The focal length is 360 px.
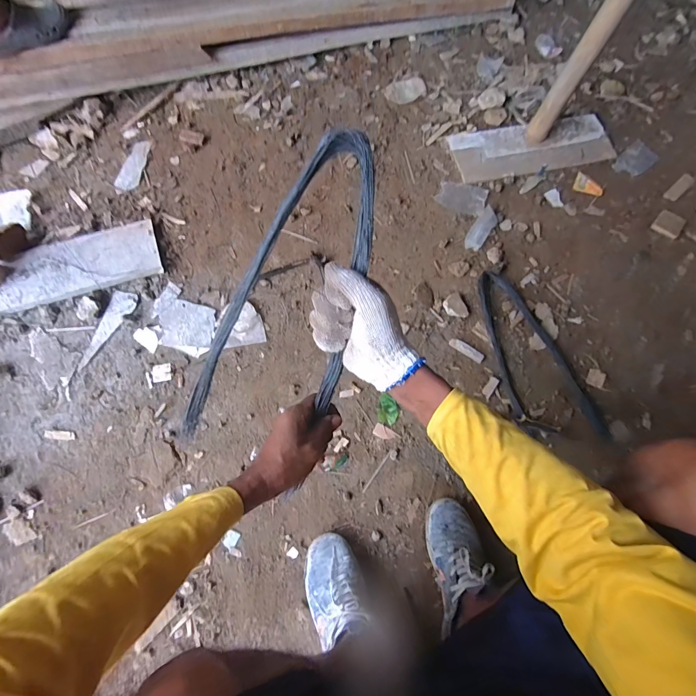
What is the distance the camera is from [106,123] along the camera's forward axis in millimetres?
1086

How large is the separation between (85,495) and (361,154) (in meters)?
0.837

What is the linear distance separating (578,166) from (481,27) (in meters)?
0.722

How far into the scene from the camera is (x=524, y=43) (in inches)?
52.65

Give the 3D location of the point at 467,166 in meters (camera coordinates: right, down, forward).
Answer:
(0.356, -0.541, 1.068)

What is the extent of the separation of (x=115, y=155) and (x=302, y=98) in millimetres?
596

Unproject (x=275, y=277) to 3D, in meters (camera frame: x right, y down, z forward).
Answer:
(-0.187, -0.181, 0.917)

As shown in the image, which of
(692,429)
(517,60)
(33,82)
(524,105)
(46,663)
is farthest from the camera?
(517,60)

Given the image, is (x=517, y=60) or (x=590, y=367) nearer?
(x=590, y=367)

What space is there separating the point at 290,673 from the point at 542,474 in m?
0.265

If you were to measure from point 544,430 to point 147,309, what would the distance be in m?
0.959

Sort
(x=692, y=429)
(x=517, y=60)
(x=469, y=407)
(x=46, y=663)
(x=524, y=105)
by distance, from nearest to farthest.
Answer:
(x=46, y=663) → (x=469, y=407) → (x=692, y=429) → (x=524, y=105) → (x=517, y=60)

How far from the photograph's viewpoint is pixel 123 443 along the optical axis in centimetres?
76.8

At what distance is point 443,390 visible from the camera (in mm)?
365

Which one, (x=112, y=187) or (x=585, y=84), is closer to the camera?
(x=112, y=187)

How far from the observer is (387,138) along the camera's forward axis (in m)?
1.099

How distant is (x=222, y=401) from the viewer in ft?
2.623

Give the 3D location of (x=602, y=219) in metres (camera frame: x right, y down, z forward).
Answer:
(0.731, -0.371, 1.029)

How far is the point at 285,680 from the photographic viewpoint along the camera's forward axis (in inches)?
10.74

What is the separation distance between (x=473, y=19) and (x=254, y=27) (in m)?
0.802

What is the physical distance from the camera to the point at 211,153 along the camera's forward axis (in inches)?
41.49

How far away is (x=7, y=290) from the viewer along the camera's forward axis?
857 millimetres

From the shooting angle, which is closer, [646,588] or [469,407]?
[646,588]
